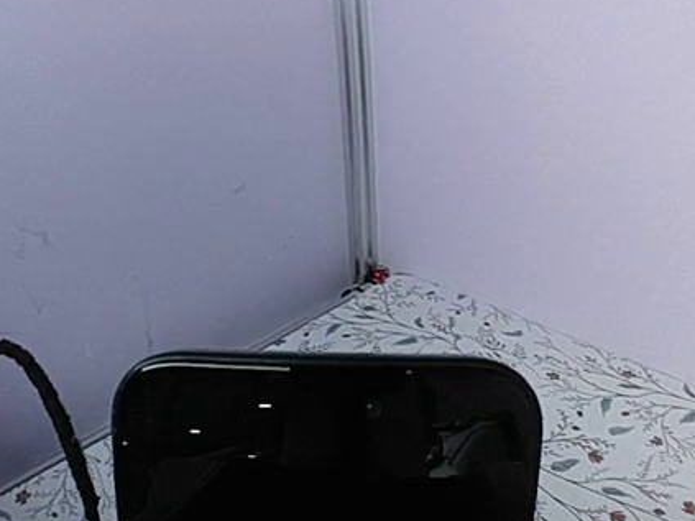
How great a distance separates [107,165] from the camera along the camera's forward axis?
1.763 ft

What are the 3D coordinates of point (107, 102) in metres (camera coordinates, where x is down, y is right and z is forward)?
(-0.163, -0.240, 0.518)

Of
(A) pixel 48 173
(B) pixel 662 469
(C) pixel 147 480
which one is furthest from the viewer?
(A) pixel 48 173

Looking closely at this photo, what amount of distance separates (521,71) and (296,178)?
31.8 centimetres

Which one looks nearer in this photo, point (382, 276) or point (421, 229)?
point (421, 229)

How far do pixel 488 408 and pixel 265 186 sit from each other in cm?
63.9

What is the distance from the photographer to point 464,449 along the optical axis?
0.08 m

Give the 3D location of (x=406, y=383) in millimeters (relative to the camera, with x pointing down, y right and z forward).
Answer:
(19, 9, 84)

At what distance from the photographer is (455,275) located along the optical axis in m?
0.76

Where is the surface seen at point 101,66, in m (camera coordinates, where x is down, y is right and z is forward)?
(-0.197, -0.242, 0.499)

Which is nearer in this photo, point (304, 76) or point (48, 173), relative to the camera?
point (48, 173)

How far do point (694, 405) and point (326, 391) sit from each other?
0.60 metres

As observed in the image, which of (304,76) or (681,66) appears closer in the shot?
(681,66)

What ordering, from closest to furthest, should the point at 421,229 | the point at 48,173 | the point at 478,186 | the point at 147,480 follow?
1. the point at 147,480
2. the point at 48,173
3. the point at 478,186
4. the point at 421,229

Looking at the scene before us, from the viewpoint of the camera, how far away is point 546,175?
61.2cm

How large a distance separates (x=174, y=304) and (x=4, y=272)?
215 millimetres

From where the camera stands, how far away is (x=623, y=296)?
0.59 m

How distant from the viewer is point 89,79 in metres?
0.49

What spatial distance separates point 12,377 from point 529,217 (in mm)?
613

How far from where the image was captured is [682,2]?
43.5 cm

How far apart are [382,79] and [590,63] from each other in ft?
0.95

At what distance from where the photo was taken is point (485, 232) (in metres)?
0.70

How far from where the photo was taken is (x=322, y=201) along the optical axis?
781mm
